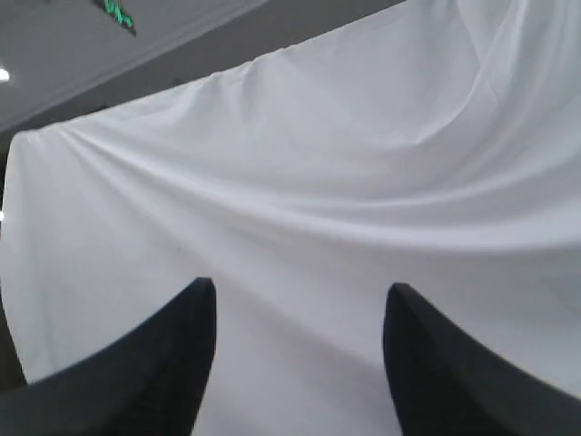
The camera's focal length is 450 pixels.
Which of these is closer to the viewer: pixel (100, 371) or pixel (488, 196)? pixel (100, 371)
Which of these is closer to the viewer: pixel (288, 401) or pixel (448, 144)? pixel (448, 144)
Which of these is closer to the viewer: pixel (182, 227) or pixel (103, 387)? pixel (103, 387)
